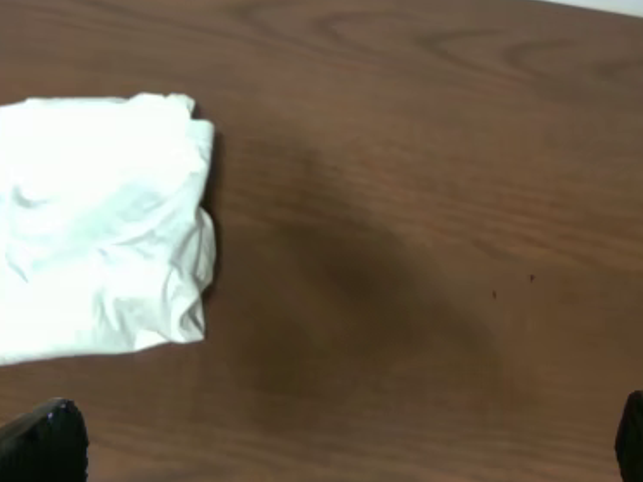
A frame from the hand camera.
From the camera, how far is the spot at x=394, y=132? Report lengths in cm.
About 51.7cm from the camera.
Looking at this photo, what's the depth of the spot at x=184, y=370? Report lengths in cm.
Somewhere near 39.3cm.
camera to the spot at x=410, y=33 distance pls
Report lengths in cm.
I'd estimate 58.5cm.
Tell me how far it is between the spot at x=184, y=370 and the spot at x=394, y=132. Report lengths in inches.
Around 11.0in, point to point.
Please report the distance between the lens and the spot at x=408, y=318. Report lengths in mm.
Somewhere near 428mm.
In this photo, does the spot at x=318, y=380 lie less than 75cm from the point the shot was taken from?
yes
